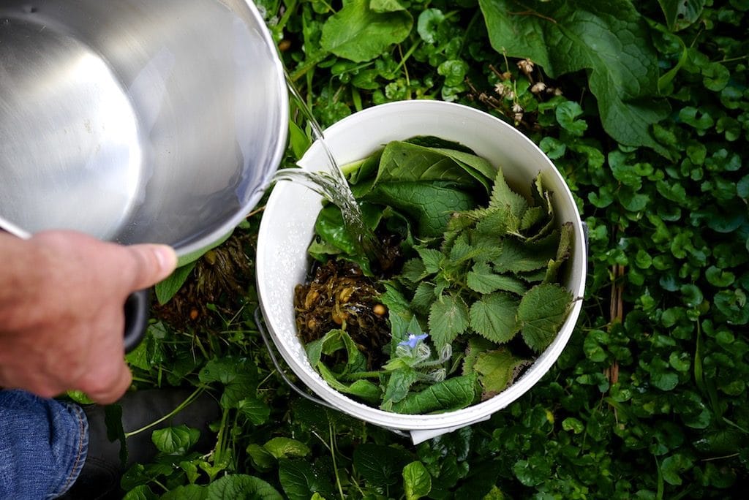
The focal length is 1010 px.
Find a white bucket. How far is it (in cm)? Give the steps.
Pixel: (305, 208)
Endpoints: (290, 367), (511, 127)
Size in the image = sqrt((511 - 290)^2 + (367 - 127)^2) = 326 px
Physical size: about 29.6 cm
Depth = focal length * physical size / size in the image = 1010 * 29.6 / 326 = 91.7 cm
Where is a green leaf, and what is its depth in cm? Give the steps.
Pixel: (440, 397)
Endpoints: (393, 410), (475, 386)
Size in the image = sqrt((475 - 393)^2 + (410 - 386)^2) = 85 px
Physical size: about 7.5 cm
Depth = focal length * physical size / size in the image = 1010 * 7.5 / 85 = 89.1 cm
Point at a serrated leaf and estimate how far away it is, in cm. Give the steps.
Pixel: (543, 314)
Endpoints: (529, 346), (555, 284)
Size in the image = sqrt((555 - 529)^2 + (346 - 284)^2) = 67 px
Physical size: about 5.8 cm
Depth = focal length * physical size / size in the image = 1010 * 5.8 / 67 = 87.4 cm
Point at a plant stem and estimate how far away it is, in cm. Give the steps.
Pixel: (170, 413)
Endpoints: (126, 438), (205, 388)
Size in the image = sqrt((205 - 126)^2 + (438 - 388)^2) = 93 px
Physical size: about 9.6 cm
Depth = focal length * physical size / size in the image = 1010 * 9.6 / 93 = 104.3 cm
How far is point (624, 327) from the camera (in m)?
1.04
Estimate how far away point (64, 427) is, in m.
1.00
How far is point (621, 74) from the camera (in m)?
1.02
